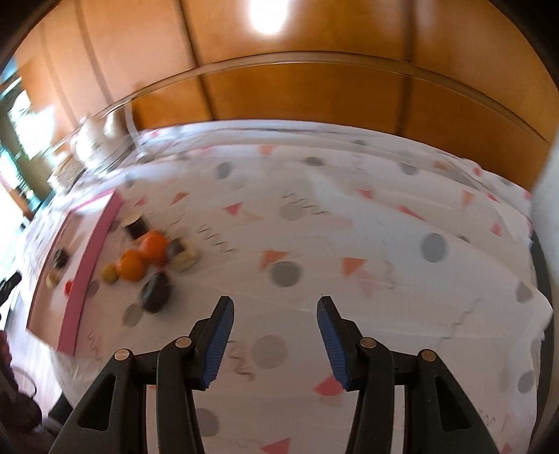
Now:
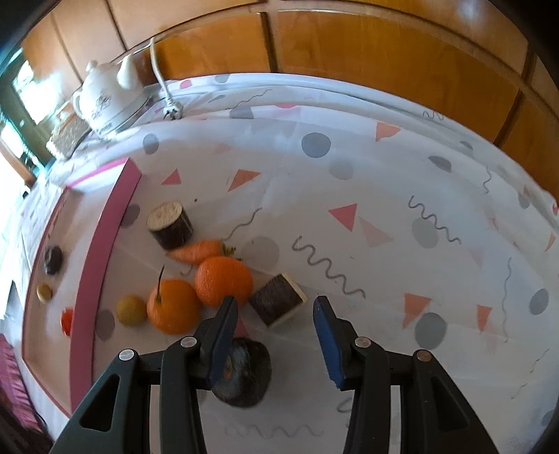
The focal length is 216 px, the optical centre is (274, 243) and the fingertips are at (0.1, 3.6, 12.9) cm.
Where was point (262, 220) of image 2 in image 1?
[184, 219]
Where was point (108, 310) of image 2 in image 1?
[96, 280]
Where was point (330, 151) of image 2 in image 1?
[232, 172]
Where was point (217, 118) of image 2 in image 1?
[169, 161]
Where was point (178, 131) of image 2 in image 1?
[146, 171]
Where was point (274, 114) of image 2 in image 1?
[200, 154]
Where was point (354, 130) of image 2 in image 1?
[249, 155]
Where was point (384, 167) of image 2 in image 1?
[268, 175]
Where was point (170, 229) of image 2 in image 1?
[132, 226]
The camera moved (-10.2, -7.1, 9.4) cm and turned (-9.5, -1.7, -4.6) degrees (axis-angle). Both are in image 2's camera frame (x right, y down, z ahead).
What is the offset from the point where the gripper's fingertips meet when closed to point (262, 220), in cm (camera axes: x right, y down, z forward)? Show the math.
Same point in image 1: (184, 219)
Lens distortion: too large to triangulate
Depth by eye ≈ 18.2 cm
Right of the camera = (x - centre x) * depth / focal length = (262 - 274) * 18.2 / 216 = -1.0 cm
Down from the camera = (y - centre y) * depth / focal length = (220 - 243) * 18.2 / 216 = -1.9 cm
From the fingertips = (right, down, depth) - fingertips = (-1.0, -1.9, 18.2) - (0.1, 3.6, 12.9) = (-1.1, -5.5, 5.3) cm
Between the fingers? no
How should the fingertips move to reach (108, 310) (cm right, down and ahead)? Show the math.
Same point in image 1: (96, 280)
Lens distortion: too large to triangulate
Depth by eye ≈ 15.3 cm
Right of the camera ≈ -16.0 cm
Down from the camera ≈ 6.4 cm
From the fingertips = (right, down, depth) - fingertips = (-16.0, 6.4, 15.3) - (0.1, 3.6, 12.9) = (-16.1, 2.8, 2.4) cm
Between the fingers? no
